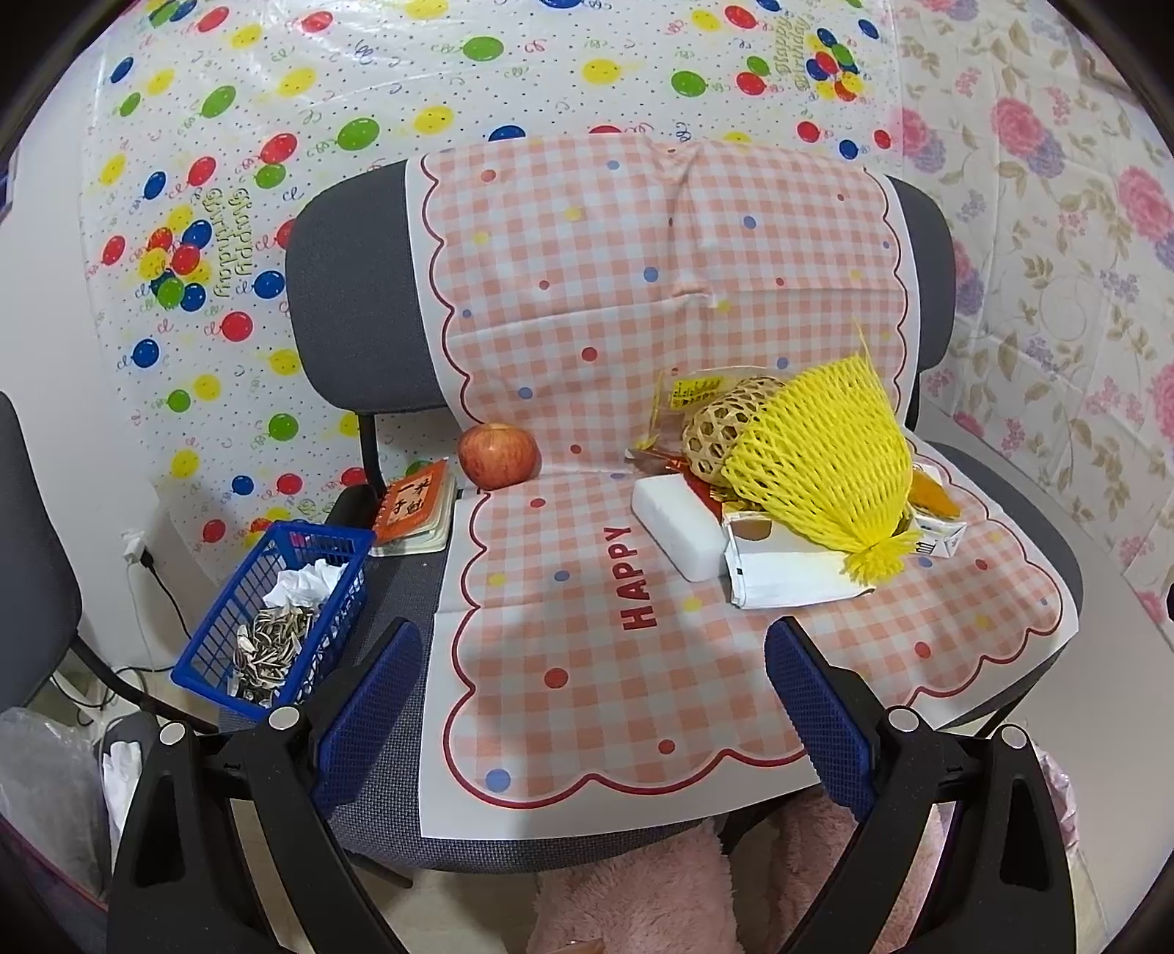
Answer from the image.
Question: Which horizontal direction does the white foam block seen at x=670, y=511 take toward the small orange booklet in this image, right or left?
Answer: left

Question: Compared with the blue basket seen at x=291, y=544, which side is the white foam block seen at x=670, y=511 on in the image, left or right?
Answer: right

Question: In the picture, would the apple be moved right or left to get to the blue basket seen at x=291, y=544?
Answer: left

